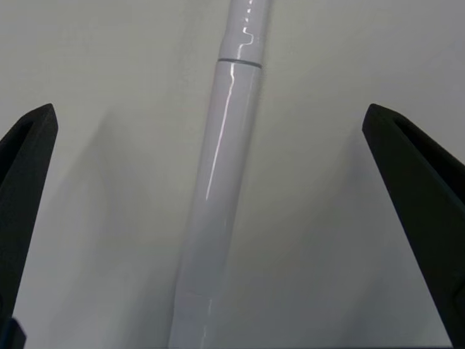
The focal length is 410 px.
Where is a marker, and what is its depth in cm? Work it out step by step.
Location: (239, 66)
Edges: (201, 152), (245, 160)
Apparent size = sqrt((245 - 201)^2 + (160 - 152)^2) = 45 px
True size: about 1.7 cm
Distance = focal length * true size / apparent size = 410 * 1.7 / 45 = 15.5 cm
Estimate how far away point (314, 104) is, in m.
0.152
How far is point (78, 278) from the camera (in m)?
0.160
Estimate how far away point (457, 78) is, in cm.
14.6
